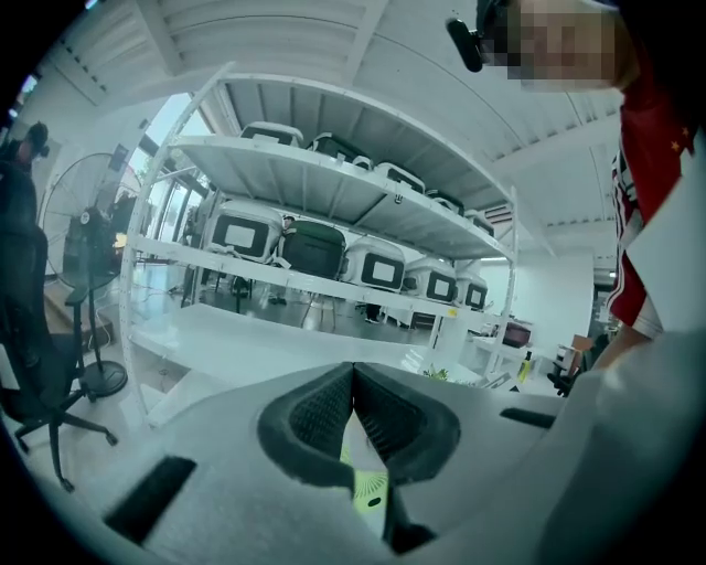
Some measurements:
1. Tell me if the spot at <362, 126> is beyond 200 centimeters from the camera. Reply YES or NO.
NO.
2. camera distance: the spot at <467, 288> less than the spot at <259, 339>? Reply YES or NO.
NO.
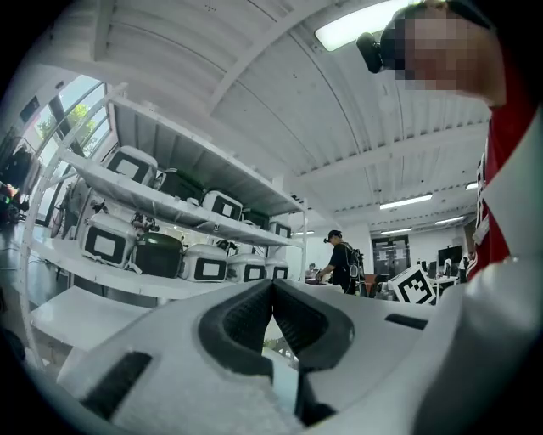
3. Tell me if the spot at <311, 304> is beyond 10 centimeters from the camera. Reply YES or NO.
NO.
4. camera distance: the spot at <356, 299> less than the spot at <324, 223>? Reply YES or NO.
YES.
